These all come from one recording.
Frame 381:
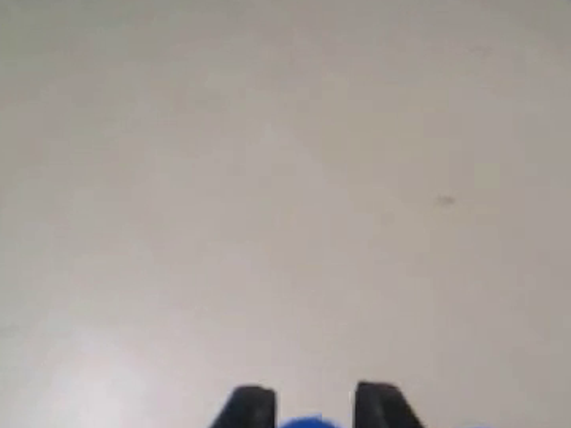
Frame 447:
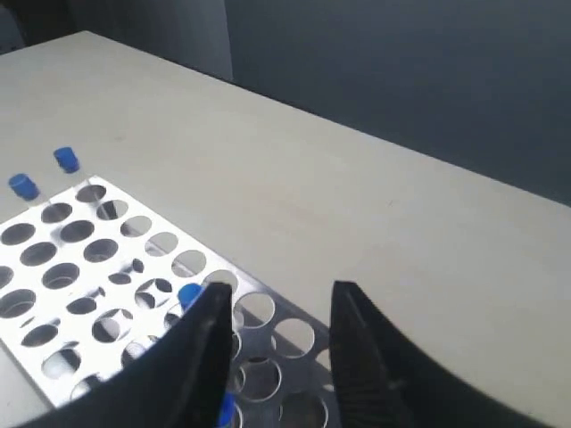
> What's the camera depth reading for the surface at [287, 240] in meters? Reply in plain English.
The z-distance from the camera to the surface at [287, 240] is 0.395 meters.
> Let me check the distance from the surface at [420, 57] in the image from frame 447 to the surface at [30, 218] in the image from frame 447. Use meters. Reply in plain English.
The actual distance between the surface at [420, 57] in the image from frame 447 and the surface at [30, 218] in the image from frame 447 is close to 0.657 meters.
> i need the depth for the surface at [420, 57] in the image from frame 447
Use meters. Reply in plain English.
The camera depth at the surface at [420, 57] in the image from frame 447 is 0.752 meters.
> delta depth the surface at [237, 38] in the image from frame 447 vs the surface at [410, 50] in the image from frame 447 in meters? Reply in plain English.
Seen from the camera, the surface at [237, 38] in the image from frame 447 lies further off than the surface at [410, 50] in the image from frame 447 by about 0.317 meters.
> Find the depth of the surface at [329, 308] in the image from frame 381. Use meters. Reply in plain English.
Measured from the camera, the surface at [329, 308] in the image from frame 381 is 0.320 meters away.
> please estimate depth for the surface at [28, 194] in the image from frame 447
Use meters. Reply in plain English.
In camera coordinates, the surface at [28, 194] in the image from frame 447 has a depth of 0.275 meters.
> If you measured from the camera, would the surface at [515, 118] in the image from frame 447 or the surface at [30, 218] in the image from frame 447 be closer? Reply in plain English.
Looking at the surface at [515, 118] in the image from frame 447 and the surface at [30, 218] in the image from frame 447, what sits nearer the lens is the surface at [30, 218] in the image from frame 447.
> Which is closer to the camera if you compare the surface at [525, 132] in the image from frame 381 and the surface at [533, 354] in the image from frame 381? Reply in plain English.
In the comparison between the surface at [525, 132] in the image from frame 381 and the surface at [533, 354] in the image from frame 381, the closer to the camera is the surface at [533, 354] in the image from frame 381.
